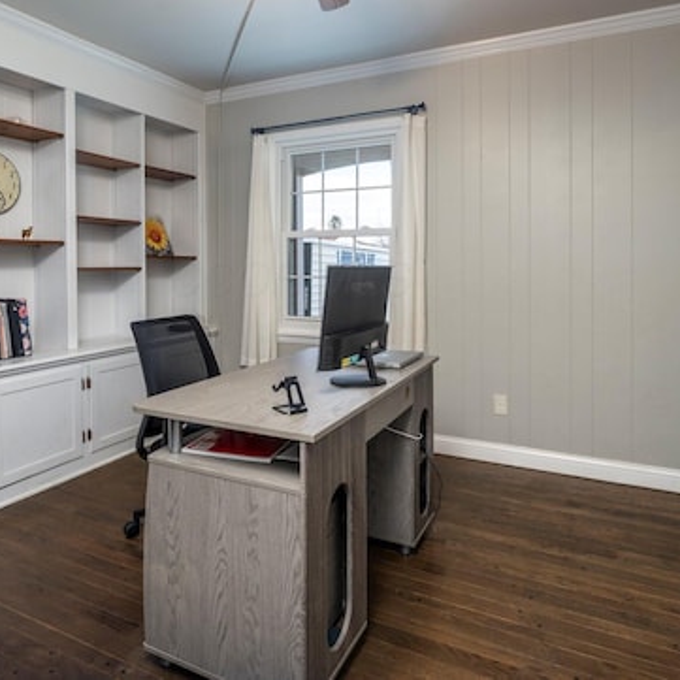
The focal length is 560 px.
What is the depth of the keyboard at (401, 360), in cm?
250.9
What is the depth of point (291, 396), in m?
1.764
